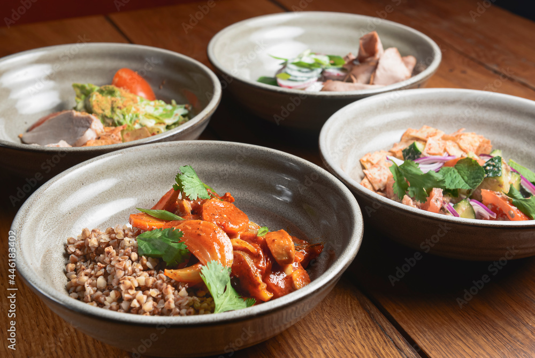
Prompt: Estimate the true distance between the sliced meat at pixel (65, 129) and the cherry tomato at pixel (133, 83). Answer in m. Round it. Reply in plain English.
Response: I get 0.09 m.

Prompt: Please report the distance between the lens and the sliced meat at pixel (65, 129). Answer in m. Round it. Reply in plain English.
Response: I'd say 0.54 m.

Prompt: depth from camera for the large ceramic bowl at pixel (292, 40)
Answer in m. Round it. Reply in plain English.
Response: About 0.73 m.

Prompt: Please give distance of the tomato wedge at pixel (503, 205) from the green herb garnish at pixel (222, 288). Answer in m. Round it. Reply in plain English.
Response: Looks like 0.20 m.

